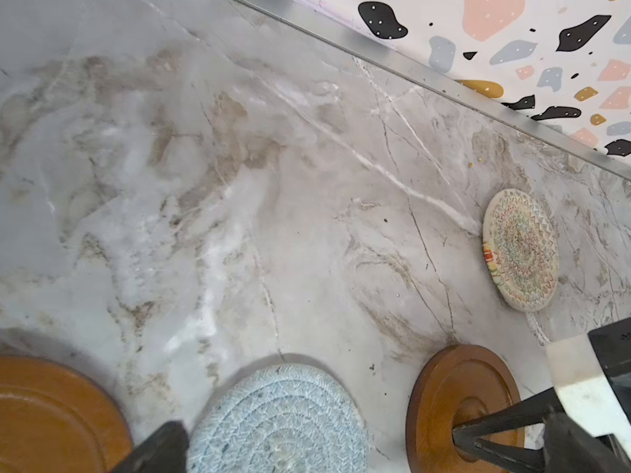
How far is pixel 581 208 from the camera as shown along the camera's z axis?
1.249ft

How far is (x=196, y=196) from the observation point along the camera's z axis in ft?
0.697

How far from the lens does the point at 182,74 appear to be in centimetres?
22.3

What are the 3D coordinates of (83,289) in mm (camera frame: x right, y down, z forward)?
(-105, 23, 184)

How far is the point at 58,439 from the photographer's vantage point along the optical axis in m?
0.163

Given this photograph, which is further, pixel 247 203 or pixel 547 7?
pixel 547 7

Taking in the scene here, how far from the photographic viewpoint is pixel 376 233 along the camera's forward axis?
10.12 inches

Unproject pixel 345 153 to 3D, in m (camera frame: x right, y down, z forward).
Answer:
(0.023, -0.055, 0.260)

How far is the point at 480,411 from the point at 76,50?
0.325m

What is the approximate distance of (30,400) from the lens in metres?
0.162

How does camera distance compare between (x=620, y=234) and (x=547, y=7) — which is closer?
(x=547, y=7)

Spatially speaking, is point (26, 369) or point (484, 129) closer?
point (26, 369)

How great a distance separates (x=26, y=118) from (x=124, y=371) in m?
0.120

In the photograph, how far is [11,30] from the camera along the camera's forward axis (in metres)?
0.194

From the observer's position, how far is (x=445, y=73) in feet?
1.153

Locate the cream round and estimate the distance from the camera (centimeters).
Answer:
[521, 251], 31.2 centimeters

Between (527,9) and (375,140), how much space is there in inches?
6.57

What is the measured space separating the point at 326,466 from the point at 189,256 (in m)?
0.133
